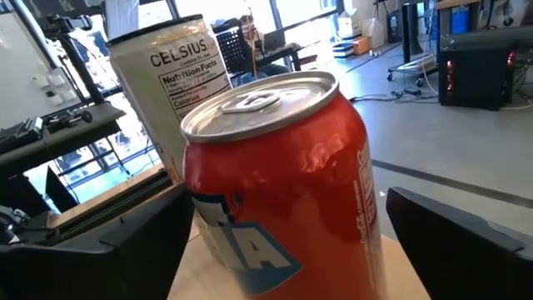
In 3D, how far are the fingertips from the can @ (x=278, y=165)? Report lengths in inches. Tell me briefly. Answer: From the end effector fingertips to the can @ (x=278, y=165) it is 1.6 in.
